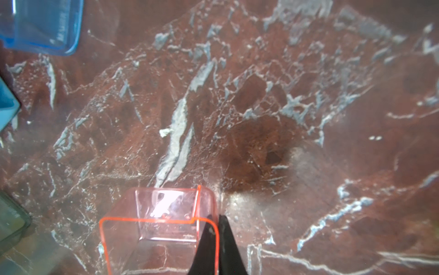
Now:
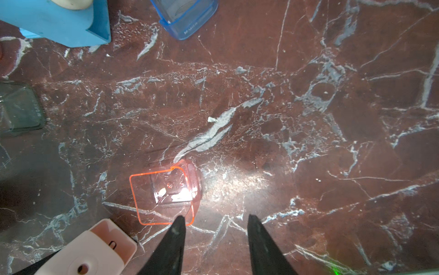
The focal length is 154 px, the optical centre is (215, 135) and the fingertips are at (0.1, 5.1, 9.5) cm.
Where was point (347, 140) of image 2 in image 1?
[407, 35]
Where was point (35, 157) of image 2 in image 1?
[44, 252]
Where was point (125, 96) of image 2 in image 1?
[67, 156]
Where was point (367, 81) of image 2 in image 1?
out of view
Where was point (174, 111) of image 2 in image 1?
[119, 145]
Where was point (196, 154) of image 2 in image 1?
[172, 185]
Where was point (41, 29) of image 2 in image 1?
out of view
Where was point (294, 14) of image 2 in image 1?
out of view
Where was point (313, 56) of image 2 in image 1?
out of view
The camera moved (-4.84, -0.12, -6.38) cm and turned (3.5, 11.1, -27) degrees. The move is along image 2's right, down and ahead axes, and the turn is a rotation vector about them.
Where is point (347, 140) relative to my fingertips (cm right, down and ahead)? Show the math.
Same point in image 1: (407, 35)
Lens distortion: small, but non-square pixels can throw off triangulation
Estimated depth ≈ 15.2 cm
Right of the camera = (x - centre x) * depth / focal length = (347 - 215) * 15.2 / 154 = 13.0 cm
Down from the camera = (y - centre y) * depth / focal length = (140 - 135) * 15.2 / 154 = 0.5 cm
From the fingertips = (right, down, depth) - fingertips = (13.0, 0.5, 15.2) - (0.1, 5.1, 9.5) = (12.9, -4.6, 5.7) cm
Would closing now pinch that exact spot? no
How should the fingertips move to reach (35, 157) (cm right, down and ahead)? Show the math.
Same point in image 1: (44, 252)
Lens distortion: small
With the camera's turn undone = (44, 252) rotated by (-3.5, -11.1, 27) degrees = (-111, 175)
Disparity in x = -111 - 35 = -146 px
Pixels from centre = -111 - 215 = -326 px
Depth = (focal length * move right - pixels from centre * move ahead) / disparity = (154 * (-4.84) - (-326) * (-6.38)) / (-146) = (-745.36 - 2079.88) / (-146) = -2825.24 / (-146) = 19.4 cm
Right of the camera ≈ -22.7 cm
Down from the camera ≈ 2.6 cm
From the fingertips = (right, down, depth) - fingertips = (-22.7, 2.6, 19.4) - (0.1, 5.1, 9.5) = (-22.8, -2.5, 9.9) cm
Would closing now pinch that exact spot? no
